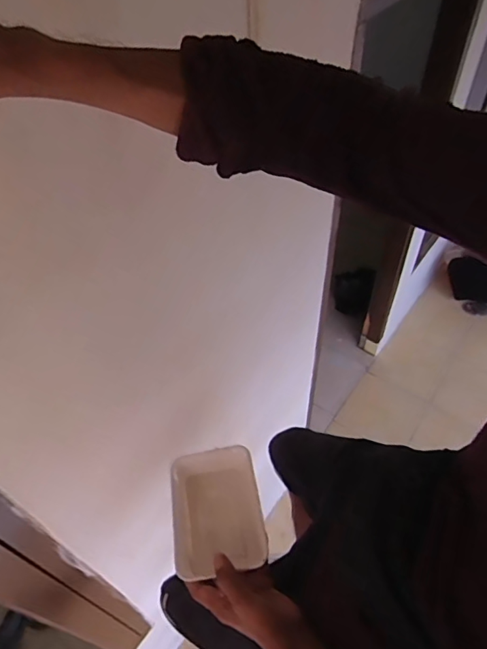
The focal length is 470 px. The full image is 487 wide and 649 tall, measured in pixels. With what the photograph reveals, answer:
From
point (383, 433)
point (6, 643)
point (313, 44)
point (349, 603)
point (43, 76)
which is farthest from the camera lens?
point (383, 433)

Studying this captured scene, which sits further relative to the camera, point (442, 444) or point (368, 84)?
point (442, 444)

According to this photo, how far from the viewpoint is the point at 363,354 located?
9.251ft

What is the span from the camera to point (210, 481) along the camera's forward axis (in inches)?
26.48

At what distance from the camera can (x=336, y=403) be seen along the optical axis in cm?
259.7

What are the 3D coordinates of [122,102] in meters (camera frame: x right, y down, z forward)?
(-0.083, -0.152, 0.320)

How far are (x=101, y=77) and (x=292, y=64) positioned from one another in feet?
0.429

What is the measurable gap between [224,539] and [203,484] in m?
0.082

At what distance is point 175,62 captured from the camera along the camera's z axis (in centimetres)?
31.4

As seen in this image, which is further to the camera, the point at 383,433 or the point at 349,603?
the point at 383,433

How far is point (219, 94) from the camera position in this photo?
12.41 inches

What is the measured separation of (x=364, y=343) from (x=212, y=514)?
7.719 ft

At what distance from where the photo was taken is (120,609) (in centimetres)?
127.4

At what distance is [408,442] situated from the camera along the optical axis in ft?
8.461

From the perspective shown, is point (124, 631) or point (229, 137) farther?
point (124, 631)

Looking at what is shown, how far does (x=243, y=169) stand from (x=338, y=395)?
93.79 inches

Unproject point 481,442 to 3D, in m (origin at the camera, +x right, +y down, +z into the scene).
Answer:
(0.252, 0.125, 0.496)

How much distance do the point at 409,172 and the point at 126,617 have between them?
4.748 feet

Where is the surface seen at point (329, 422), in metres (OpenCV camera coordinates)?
(0.468, 0.531, 2.549)

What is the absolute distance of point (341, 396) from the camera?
8.574 feet

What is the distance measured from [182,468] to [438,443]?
2.299 metres

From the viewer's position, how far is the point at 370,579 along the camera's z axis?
452 mm

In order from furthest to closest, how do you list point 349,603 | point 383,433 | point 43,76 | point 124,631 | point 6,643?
point 383,433 > point 6,643 > point 124,631 > point 349,603 > point 43,76
